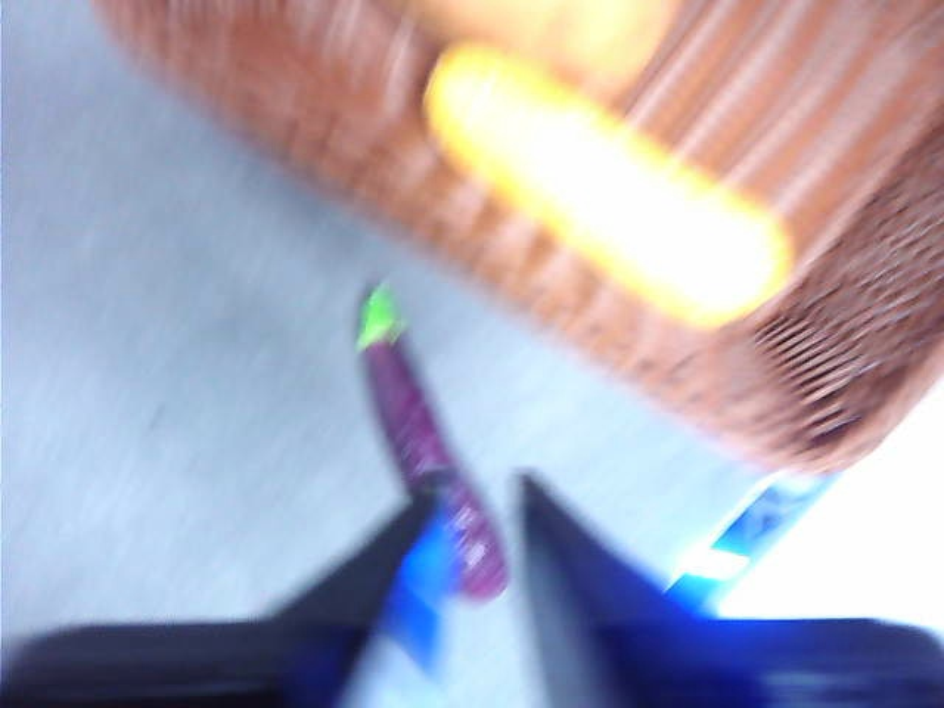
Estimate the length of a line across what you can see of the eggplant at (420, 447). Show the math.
Real span: about 2.7 cm
Edge pixels: (395, 459), (443, 438)
Apparent span = sqrt((443 - 395)^2 + (459 - 438)^2) = 52 px
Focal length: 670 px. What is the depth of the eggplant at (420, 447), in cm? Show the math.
Depth = focal length * real span / apparent span = 670 * 2.7 / 52 = 34.8 cm
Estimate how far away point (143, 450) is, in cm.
35.3
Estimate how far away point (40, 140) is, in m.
0.381
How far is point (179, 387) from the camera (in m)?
0.360
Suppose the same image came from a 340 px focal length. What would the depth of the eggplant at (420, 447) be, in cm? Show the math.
Depth = focal length * real span / apparent span = 340 * 2.7 / 52 = 17.7 cm
